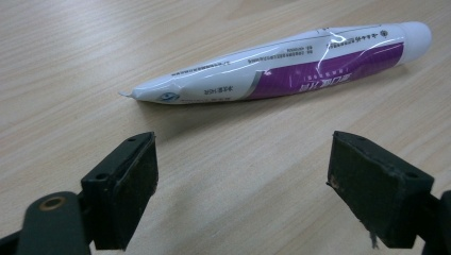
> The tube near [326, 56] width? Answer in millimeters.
My estimate is 34 millimeters.
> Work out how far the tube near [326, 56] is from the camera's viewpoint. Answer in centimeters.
Roughly 14.7 centimeters from the viewpoint.
